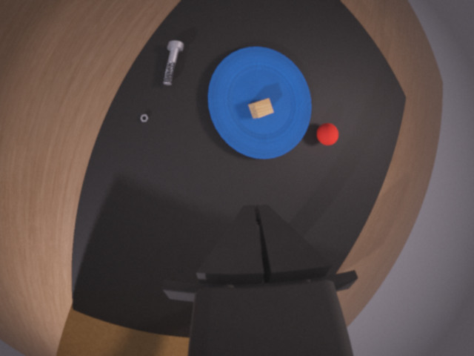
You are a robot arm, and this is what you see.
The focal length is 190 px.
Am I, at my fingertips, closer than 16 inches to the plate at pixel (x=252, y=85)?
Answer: yep
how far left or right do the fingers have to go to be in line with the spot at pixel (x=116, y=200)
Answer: left 10.3 inches
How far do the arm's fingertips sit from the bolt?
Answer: 12.4 inches
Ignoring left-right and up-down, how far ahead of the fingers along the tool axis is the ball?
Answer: 11.9 inches
